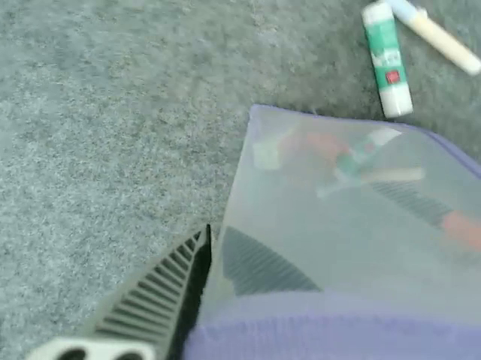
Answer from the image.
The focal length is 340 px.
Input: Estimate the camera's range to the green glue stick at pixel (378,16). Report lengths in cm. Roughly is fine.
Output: 23 cm.
